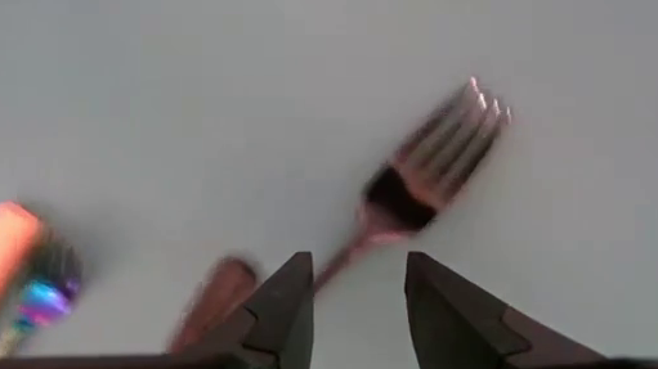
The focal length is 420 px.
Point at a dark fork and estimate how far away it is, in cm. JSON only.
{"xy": [416, 187], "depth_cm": 15.6}
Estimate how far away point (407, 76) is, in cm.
15.4
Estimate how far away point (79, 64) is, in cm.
17.2
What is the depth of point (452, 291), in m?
0.08
